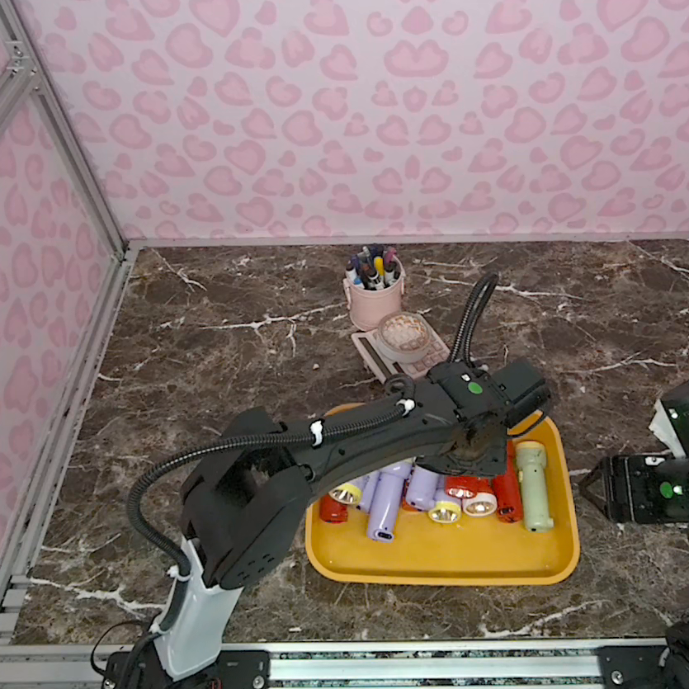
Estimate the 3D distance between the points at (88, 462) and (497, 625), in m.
0.638
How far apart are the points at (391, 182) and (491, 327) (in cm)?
32.9
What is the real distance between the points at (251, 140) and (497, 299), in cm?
52.7
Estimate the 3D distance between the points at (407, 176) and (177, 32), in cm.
45.8
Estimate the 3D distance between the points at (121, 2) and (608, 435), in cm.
98.2
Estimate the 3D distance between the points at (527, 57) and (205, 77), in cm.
52.0
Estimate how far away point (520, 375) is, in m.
0.683
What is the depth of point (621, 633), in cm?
78.6
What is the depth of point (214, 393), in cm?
102.1
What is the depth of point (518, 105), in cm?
104.5
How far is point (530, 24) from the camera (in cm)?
94.4
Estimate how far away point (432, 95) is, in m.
1.036
